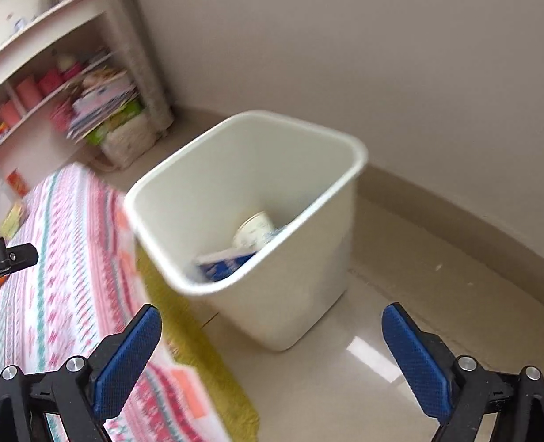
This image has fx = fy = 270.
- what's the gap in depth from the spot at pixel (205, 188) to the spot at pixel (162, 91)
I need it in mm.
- about 548 mm
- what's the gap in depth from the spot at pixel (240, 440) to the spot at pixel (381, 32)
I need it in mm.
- about 56 mm
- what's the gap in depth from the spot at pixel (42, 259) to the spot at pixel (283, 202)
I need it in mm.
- about 153 mm
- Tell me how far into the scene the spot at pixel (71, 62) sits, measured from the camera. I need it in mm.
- about 771 mm
